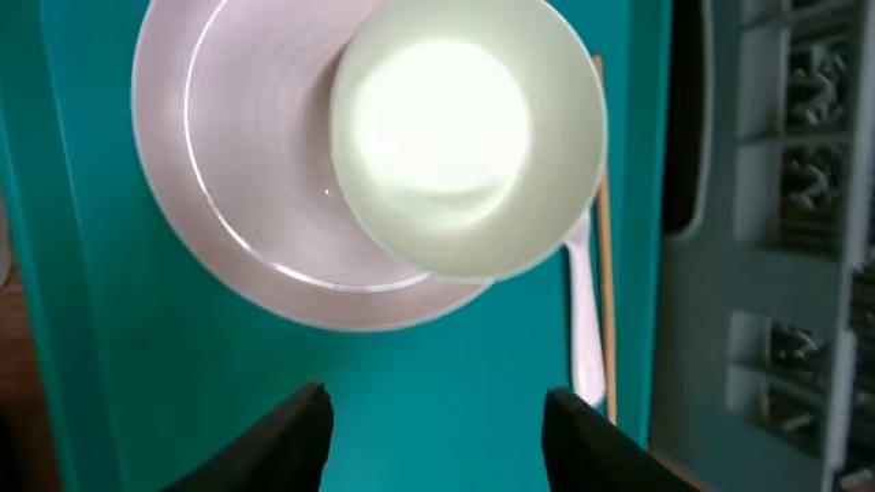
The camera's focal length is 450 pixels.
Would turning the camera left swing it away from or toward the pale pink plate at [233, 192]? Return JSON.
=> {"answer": "toward"}
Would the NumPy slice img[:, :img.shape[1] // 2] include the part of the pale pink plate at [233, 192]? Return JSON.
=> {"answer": "yes"}
